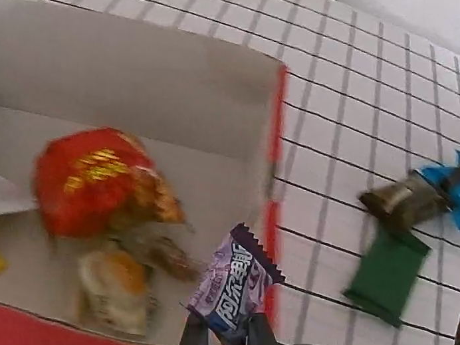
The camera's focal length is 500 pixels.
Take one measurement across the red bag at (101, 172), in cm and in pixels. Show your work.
True size ~ 7.0 cm
Endpoints: (92, 128), (114, 233)
Size in pixels = sqrt((114 - 92)**2 + (233 - 128)**2) = 107 px
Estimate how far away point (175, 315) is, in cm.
32.1
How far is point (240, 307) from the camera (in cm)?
14.5
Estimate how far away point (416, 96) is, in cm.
52.3
